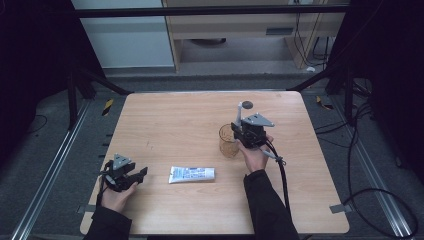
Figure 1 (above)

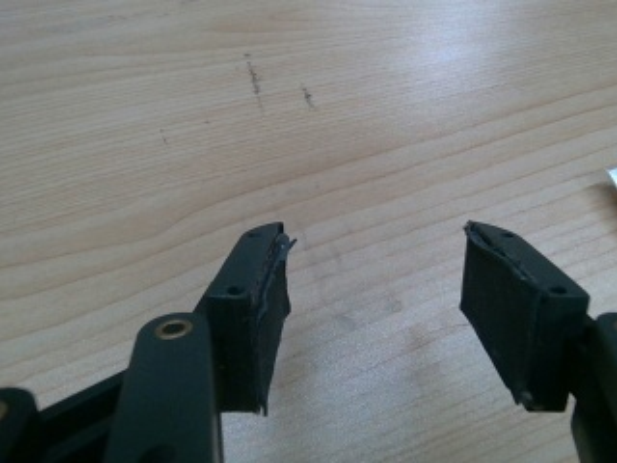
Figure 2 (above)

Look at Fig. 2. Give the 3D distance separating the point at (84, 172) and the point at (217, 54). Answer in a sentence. I get 8.4 cm.
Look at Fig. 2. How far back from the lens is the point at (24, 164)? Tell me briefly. Maybe 17.7 cm.
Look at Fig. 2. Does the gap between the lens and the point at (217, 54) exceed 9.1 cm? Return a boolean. true
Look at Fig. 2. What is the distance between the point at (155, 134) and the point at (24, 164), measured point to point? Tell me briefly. 5.3 cm
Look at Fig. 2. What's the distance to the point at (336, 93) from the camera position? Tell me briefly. 18.8 cm or so.
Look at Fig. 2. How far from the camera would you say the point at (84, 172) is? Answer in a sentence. It's roughly 17.3 cm from the lens.
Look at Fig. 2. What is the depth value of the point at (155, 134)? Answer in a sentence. It's roughly 18.1 cm from the lens.
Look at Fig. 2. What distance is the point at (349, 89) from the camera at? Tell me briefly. 18.9 cm.
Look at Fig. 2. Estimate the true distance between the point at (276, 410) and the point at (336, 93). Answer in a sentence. I get 13.4 cm.
